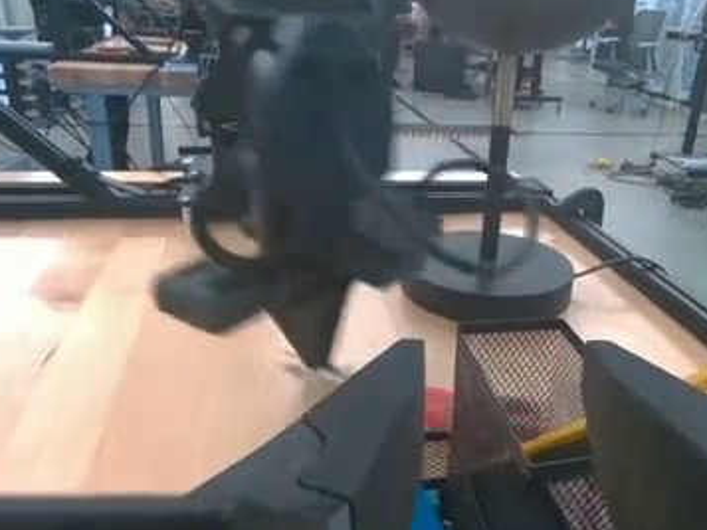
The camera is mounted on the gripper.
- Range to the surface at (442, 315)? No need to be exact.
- Roughly 20 inches
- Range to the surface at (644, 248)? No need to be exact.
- Roughly 109 inches
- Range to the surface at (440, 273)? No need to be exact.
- Roughly 21 inches
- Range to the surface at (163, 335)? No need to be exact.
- Roughly 19 inches
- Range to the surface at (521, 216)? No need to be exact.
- Roughly 29 inches
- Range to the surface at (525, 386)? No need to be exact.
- Roughly 11 inches
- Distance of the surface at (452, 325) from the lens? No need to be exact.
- Roughly 20 inches
